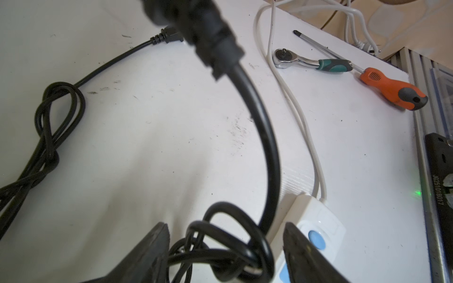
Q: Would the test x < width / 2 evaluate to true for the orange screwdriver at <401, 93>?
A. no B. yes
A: A.
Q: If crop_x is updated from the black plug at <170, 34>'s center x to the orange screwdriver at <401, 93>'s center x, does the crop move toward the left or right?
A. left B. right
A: B.
